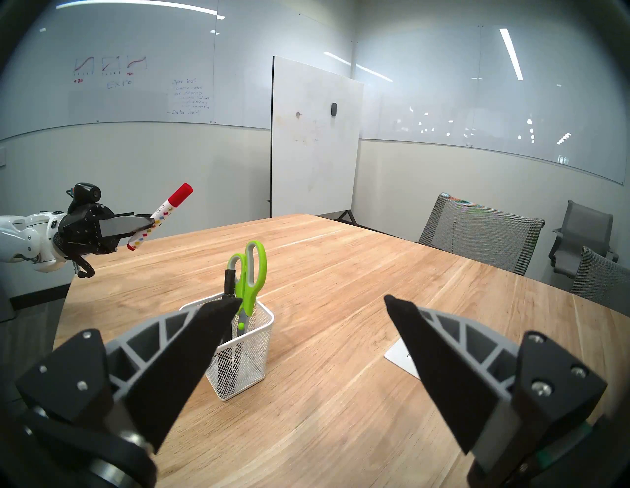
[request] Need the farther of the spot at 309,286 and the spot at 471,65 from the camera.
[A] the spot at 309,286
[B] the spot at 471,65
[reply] B
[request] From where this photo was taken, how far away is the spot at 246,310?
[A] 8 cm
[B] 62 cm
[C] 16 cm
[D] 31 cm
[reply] D
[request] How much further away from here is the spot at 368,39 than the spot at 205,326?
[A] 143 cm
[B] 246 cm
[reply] B
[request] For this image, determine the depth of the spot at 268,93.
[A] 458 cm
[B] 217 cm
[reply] B
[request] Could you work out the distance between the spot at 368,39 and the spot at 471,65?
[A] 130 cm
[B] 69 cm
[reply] A
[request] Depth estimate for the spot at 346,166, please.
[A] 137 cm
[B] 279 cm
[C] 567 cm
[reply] B
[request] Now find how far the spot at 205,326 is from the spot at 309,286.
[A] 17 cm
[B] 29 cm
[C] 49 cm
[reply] C
